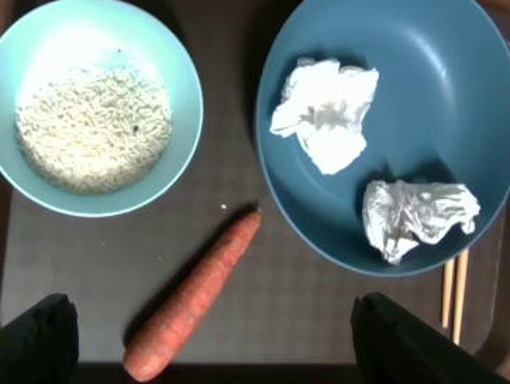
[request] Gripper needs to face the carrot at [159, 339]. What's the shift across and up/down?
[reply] left: 1 in, down: 6 in
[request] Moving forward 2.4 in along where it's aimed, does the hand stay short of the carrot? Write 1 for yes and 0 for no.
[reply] 1
